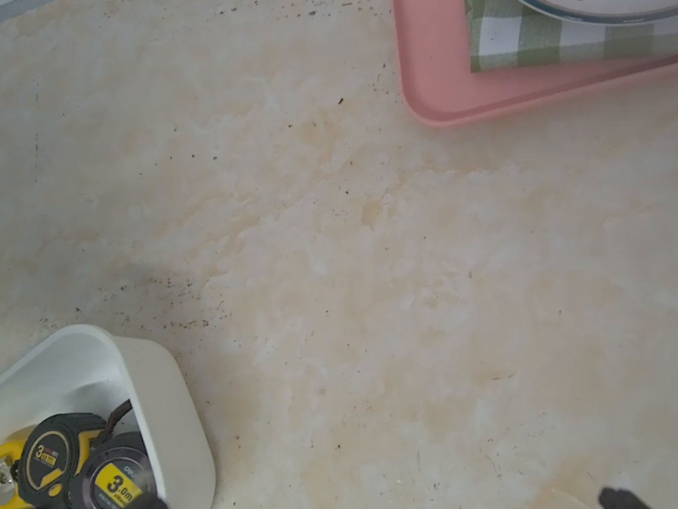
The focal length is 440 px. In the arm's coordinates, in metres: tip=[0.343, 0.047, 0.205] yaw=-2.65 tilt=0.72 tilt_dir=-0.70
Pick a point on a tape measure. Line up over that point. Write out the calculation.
Tape measure: at (59, 443)
Spot straight below the gripper: (484, 397)
Offset right in the picture ≈ -0.296 m
Offset up in the picture ≈ -0.036 m
Picture right, in the arm's axes = (cos(yaw), sin(yaw)) = (cos(-2.65), sin(-2.65)) = (-0.882, -0.472)
Picture up, in the arm's axes = (-sin(yaw), cos(yaw)) = (0.472, -0.882)
Move = offset right * picture right + offset up * picture up = -0.296 * (-0.882, -0.472) + (-0.036) * (0.472, -0.882) = (0.244, 0.171) m
New position = tip + move = (0.343, 0.047) + (0.244, 0.171) = (0.587, 0.218) m
Distance to move = sqrt(0.244^2 + 0.171^2) = 0.298 m
Lined up to begin with (within 0.02 m)? 0.298 >= 0.02, so no
